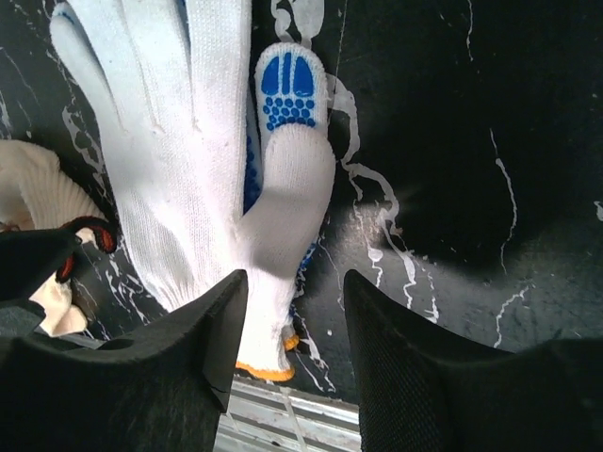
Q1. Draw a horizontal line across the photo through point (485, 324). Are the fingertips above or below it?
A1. The fingertips appear above point (485, 324) in the photo.

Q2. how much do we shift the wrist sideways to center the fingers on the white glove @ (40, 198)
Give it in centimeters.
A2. Estimate: 16.7 cm left.

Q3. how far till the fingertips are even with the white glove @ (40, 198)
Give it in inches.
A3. 3.4 in more.

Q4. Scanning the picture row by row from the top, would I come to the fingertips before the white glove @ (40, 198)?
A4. No.

